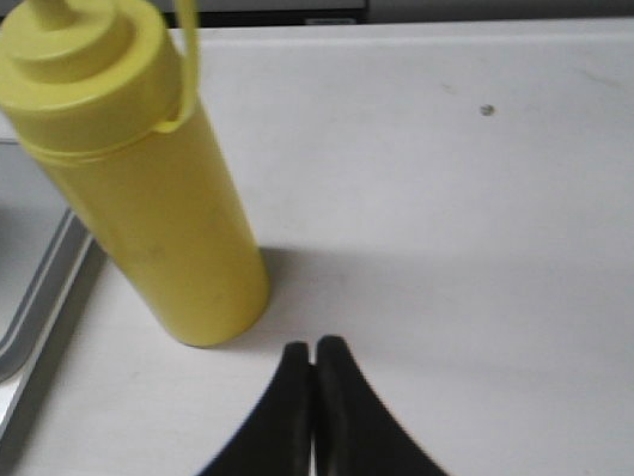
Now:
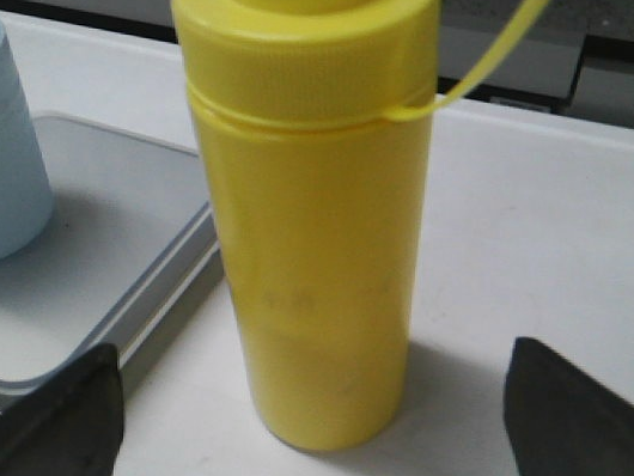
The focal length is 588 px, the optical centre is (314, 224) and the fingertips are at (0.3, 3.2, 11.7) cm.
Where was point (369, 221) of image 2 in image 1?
[178, 193]
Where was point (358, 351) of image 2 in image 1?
[212, 271]
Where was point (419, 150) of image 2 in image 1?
[196, 138]
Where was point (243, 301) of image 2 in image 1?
[120, 262]
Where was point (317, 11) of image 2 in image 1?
[85, 75]
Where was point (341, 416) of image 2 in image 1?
[222, 316]
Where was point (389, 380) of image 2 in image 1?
[249, 283]
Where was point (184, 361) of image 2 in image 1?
[101, 310]
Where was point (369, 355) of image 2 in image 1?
[223, 272]
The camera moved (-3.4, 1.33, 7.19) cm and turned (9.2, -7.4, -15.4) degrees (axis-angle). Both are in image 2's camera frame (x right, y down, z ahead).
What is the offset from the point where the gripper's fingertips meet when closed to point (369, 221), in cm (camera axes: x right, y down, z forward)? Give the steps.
Match in image 1: (178, 193)
Lens distortion: small
Corrected for the turn = (178, 193) rotated by (-9.2, 7.4, 15.4) degrees = (256, 262)
Parallax in x = 256 - 369 = -113 px
Pixels from centre = 256 - 314 = -58 px
Depth = (focal length × move right - pixels from centre × move ahead) / parallax = (588 × (-3.4) - (-58) × 7.19) / (-113) = (-1999.2 - (-417.02)) / (-113) = -1582.18 / (-113) = 14.0 cm
Right of the camera = (x - centre x) × depth / focal length = (369 - 314) × 14.0 / 588 = 1.3 cm
Down from the camera = (y - centre y) × depth / focal length = (221 - 224) × 14.0 / 588 = -0.1 cm
From the fingertips = (right, down, depth) - fingertips = (1.3, -0.1, 14.0) - (0.3, 3.2, 11.7) = (1.0, -3.3, 2.3) cm
Between the fingers? no
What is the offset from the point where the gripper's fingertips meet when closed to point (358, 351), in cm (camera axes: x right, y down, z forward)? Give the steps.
Match in image 1: (212, 271)
Lens distortion: small
Corrected for the turn = (212, 271) rotated by (-9.2, 7.4, 15.4) degrees = (265, 346)
Parallax in x = 265 - 358 = -93 px
Pixels from centre = 265 - 314 = -49 px
Depth = (focal length × move right - pixels from centre × move ahead) / parallax = (588 × (-3.4) - (-49) × 7.19) / (-93) = (-1999.2 - (-352.31)) / (-93) = -1646.89 / (-93) = 17.7 cm
Right of the camera = (x - centre x) × depth / focal length = (358 - 314) × 17.7 / 588 = 1.3 cm
Down from the camera = (y - centre y) × depth / focal length = (351 - 224) × 17.7 / 588 = 3.8 cm
From the fingertips = (right, down, depth) - fingertips = (1.3, 3.8, 17.7) - (0.3, 3.2, 11.7) = (1.0, 0.6, 6.0) cm
Between the fingers? no
